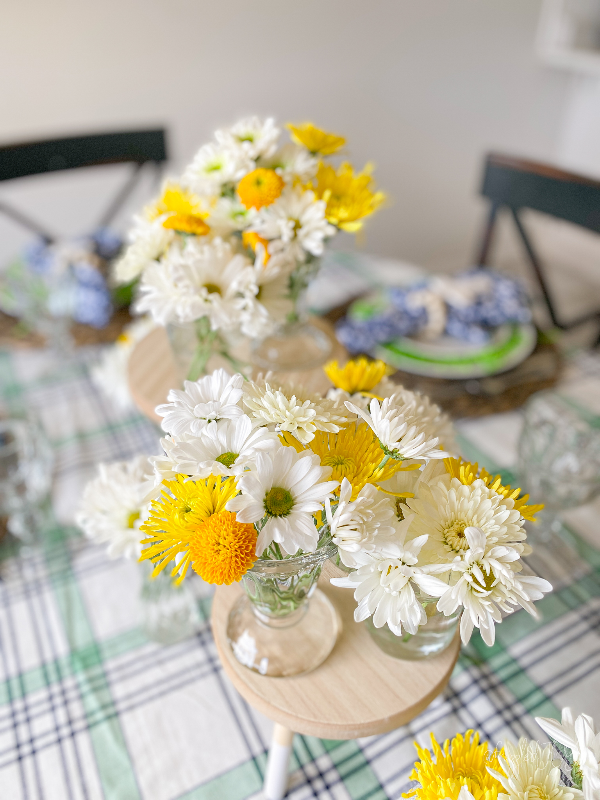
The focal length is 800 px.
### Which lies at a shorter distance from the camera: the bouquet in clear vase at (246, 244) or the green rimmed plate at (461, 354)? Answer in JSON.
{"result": "bouquet in clear vase"}

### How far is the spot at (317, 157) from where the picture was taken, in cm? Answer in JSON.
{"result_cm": 68.7}

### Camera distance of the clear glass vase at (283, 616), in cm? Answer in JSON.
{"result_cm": 54.2}

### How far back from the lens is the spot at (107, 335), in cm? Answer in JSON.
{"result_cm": 112.7}

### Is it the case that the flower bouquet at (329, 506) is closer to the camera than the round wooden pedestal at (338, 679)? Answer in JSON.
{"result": true}

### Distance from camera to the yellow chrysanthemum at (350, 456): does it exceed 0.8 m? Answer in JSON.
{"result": false}

